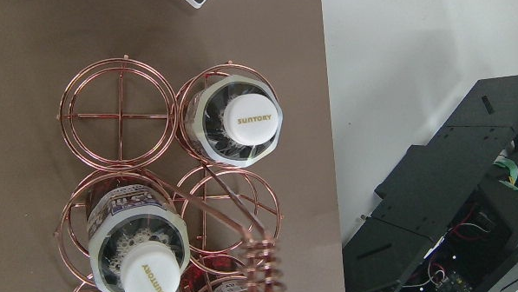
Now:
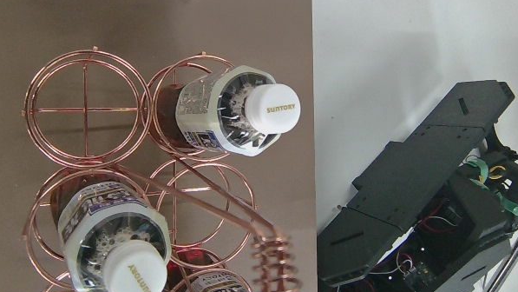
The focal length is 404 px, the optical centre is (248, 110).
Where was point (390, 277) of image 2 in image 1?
[421, 289]
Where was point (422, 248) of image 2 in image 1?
[454, 257]
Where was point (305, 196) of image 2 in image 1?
[327, 210]
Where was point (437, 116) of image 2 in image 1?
[460, 117]
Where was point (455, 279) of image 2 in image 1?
[494, 291]
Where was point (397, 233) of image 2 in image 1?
[428, 244]
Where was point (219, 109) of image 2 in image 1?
moved
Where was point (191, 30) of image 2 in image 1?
[198, 43]
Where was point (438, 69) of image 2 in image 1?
[457, 67]
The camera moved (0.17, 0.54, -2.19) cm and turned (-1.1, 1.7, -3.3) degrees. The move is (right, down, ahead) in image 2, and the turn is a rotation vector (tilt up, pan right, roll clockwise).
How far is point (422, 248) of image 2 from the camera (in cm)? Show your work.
Same point in image 1: (454, 257)
Lens distortion: small
With the camera's turn undone = (454, 257) rotated by (1.1, -1.7, 3.3) degrees = (429, 257)
Shift in y = 257 − 248 = 9 px, too small to triangulate
Depth ≈ 61.0 cm
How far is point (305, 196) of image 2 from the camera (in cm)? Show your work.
Same point in image 1: (327, 210)
Lens distortion: small
With the camera's turn undone = (327, 210) rotated by (1.1, -1.7, 3.3) degrees = (309, 205)
Shift in y = 205 − 196 = 9 px, too small to triangulate
Depth ≈ 50.4 cm
